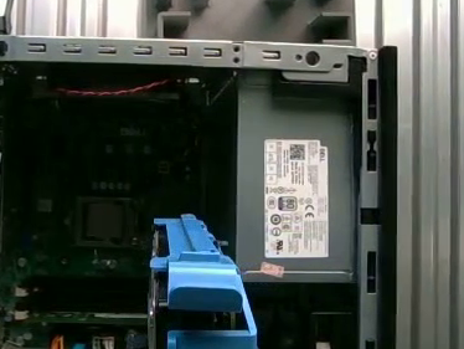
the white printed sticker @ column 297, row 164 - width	4 centimetres
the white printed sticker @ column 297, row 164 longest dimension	8 centimetres
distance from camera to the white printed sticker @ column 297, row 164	32 centimetres
